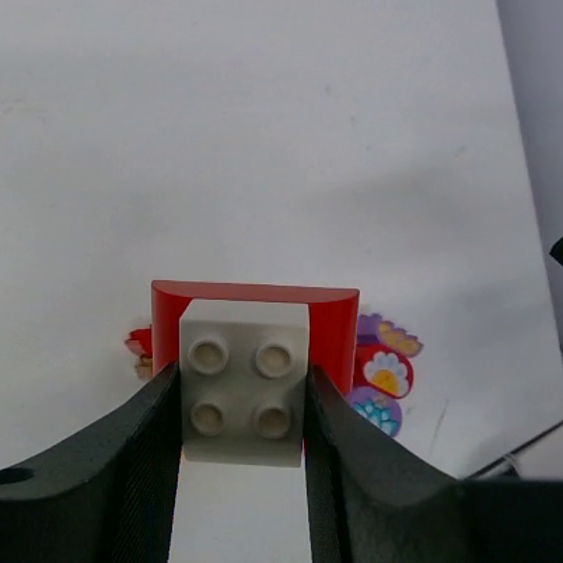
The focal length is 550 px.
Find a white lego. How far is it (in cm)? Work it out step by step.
Position in the image: (244, 350)
Edge pixels: (238, 462), (245, 301)
Apparent size = sqrt((245 - 238)^2 + (462 - 301)^2) = 161 px
Physical size ≈ 4.2 cm
Depth = focal length * physical size / apparent size = 550 * 4.2 / 161 = 14.3 cm
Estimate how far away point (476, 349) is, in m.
0.57
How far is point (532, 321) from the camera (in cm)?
62.8
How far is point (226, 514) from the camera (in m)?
0.41
